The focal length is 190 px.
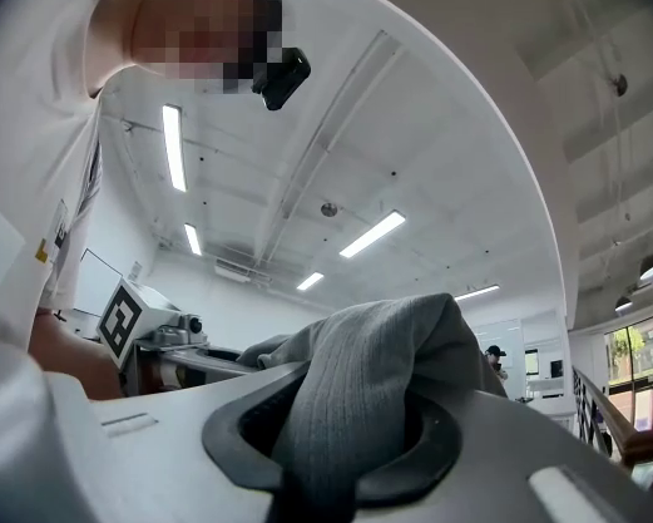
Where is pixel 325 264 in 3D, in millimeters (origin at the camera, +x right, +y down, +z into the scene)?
(-36, 69, 5158)

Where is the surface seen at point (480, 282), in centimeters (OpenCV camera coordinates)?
(439.2, 58.0, 448.1)

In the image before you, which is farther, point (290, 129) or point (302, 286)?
point (302, 286)

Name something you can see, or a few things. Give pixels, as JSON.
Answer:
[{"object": "clothing", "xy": [366, 383]}]

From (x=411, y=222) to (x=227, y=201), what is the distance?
3525 mm

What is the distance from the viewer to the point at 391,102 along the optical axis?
1.69 m

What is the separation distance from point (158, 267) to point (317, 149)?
545.3 centimetres

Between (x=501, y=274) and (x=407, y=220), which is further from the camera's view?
(x=501, y=274)

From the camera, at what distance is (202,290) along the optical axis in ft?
15.94

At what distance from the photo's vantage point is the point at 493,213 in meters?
2.73

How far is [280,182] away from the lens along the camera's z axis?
2692mm

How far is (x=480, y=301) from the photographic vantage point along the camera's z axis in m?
4.30

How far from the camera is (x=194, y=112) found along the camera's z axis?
6.063 feet

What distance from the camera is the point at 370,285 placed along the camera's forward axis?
613.3cm

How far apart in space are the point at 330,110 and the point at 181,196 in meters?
3.33

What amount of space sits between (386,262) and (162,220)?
581.5 centimetres

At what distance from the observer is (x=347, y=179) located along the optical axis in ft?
9.07

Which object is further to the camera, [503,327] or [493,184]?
[503,327]
